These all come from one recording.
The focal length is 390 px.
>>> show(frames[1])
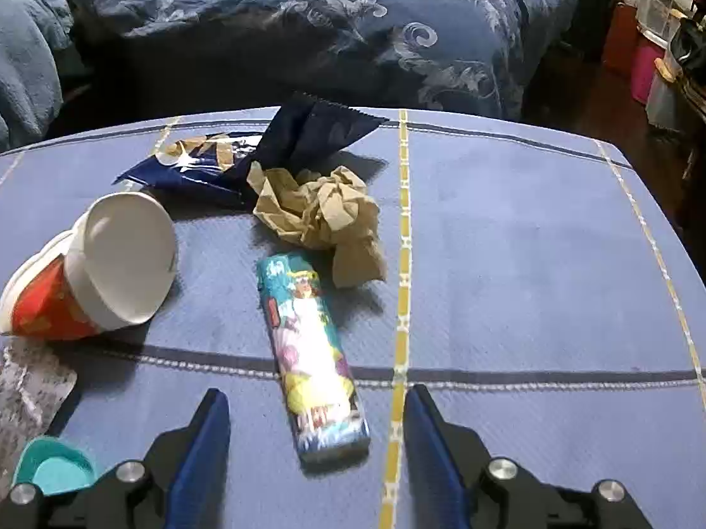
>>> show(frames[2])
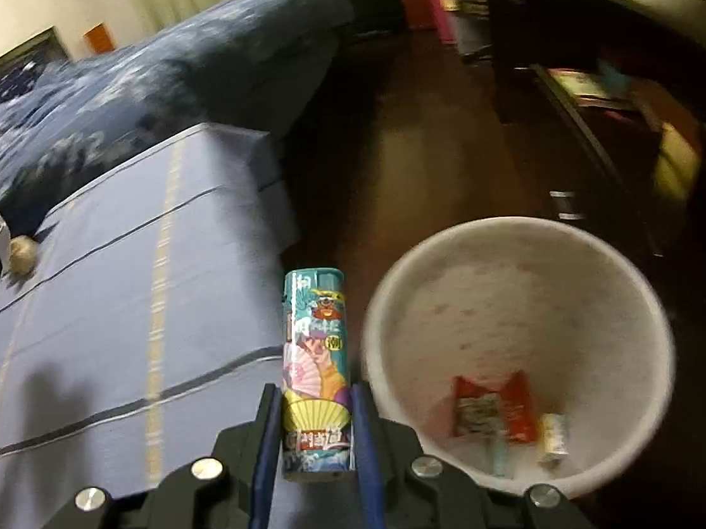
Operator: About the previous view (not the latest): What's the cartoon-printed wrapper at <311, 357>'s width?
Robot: 0.023 metres
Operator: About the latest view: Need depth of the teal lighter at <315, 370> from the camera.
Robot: 0.126 metres
